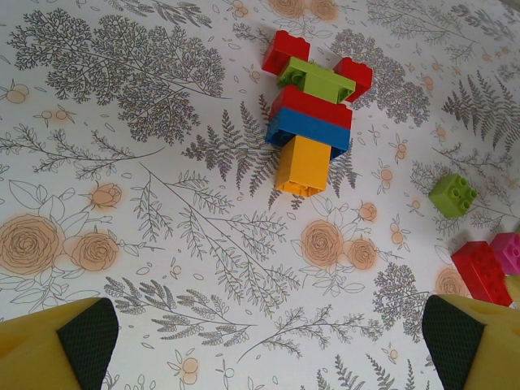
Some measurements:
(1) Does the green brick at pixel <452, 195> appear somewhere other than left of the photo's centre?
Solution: yes
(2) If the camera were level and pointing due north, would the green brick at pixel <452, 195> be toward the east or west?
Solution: east
